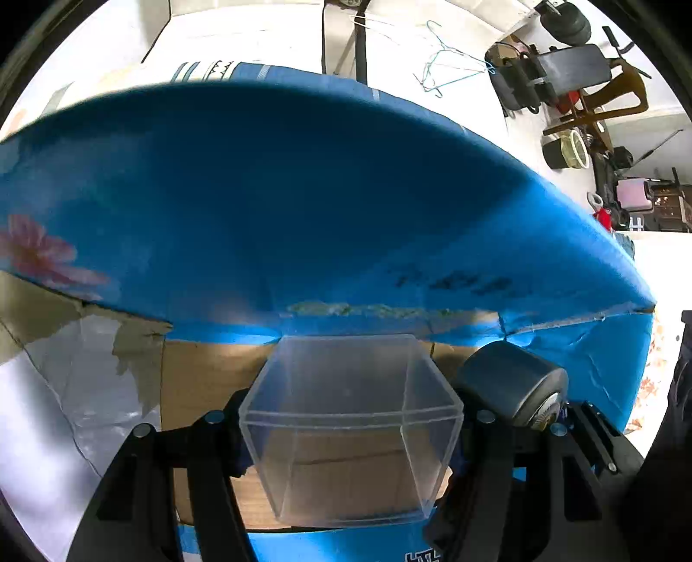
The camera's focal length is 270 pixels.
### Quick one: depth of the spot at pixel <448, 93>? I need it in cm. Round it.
approximately 49 cm

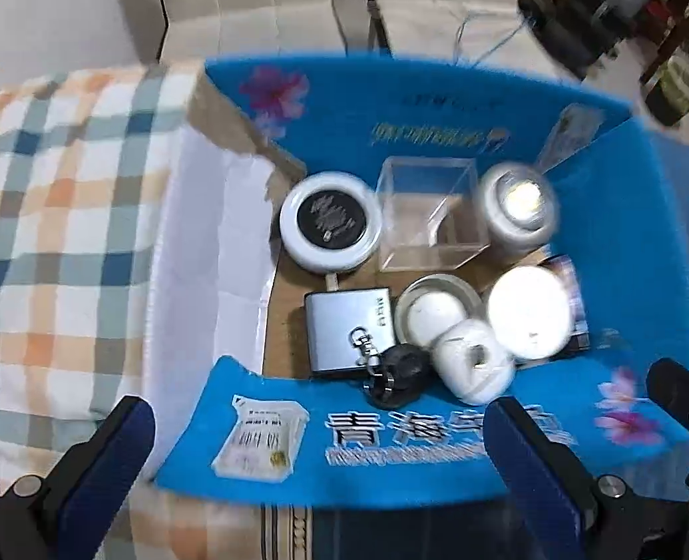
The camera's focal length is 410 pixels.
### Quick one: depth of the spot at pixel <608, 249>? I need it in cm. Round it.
approximately 27 cm

